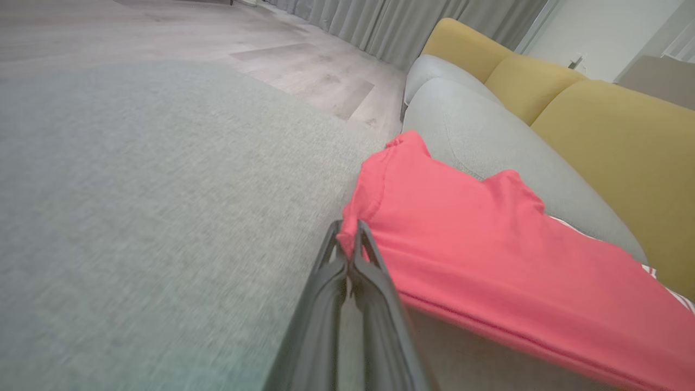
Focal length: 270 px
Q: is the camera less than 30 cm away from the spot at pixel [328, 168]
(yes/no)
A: Yes
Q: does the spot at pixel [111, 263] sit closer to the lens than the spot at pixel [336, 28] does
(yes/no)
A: Yes
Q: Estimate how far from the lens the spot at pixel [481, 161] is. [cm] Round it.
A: Approximately 54 cm
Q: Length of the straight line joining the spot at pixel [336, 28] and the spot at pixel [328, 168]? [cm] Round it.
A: Approximately 359 cm
